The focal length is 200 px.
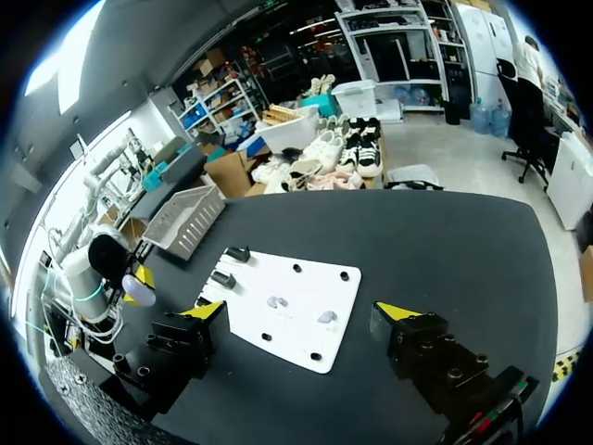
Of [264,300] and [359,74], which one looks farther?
[359,74]

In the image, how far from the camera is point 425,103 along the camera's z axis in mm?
1884

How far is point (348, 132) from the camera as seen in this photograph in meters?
1.01

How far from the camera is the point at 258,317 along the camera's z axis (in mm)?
284

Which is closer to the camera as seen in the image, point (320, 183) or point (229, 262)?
point (229, 262)

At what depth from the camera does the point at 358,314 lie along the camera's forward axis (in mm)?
240

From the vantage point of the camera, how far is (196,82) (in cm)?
265.1

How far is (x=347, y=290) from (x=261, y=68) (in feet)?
13.15

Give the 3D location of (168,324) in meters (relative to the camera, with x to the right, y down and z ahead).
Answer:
(-0.054, 0.038, 0.060)

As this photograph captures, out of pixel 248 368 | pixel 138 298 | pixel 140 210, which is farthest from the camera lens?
pixel 140 210

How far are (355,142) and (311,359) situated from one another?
91.7 centimetres

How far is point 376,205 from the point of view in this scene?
1.155 feet

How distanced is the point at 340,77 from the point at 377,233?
3442 millimetres

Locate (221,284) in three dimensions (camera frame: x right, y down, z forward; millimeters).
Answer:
(-148, 96, 338)

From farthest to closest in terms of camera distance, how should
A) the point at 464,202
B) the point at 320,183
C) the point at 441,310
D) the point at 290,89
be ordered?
1. the point at 290,89
2. the point at 320,183
3. the point at 464,202
4. the point at 441,310

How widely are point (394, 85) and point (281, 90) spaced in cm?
213.7

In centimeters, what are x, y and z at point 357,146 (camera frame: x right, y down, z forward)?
(26.6, -40.4, 83.0)

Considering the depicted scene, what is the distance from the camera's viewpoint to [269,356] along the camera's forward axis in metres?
0.24

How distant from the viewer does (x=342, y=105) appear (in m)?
1.11

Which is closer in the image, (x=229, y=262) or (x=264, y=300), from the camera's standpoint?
(x=264, y=300)

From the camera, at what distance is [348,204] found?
1.255 feet

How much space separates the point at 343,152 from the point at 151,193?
76.06 inches

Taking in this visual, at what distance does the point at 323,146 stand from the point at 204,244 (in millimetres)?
752
